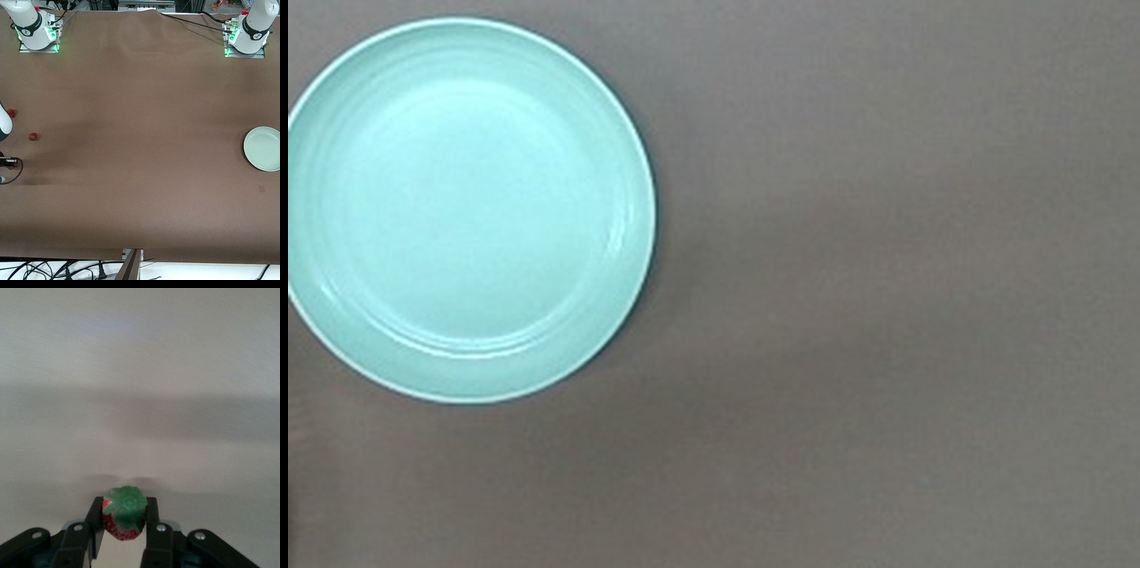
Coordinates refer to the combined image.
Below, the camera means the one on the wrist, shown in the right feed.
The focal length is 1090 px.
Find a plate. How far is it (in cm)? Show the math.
Position in the image: (462, 208)
Endpoints: (462, 18), (462, 404)
Apparent span = 404 - 18 = 386 px
Real span: about 20.0 cm
Depth = focal length * real span / apparent span = 1090 * 20.0 / 386 = 56.5 cm
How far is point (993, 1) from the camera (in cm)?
54.6
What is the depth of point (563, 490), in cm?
59.7
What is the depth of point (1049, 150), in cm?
55.6
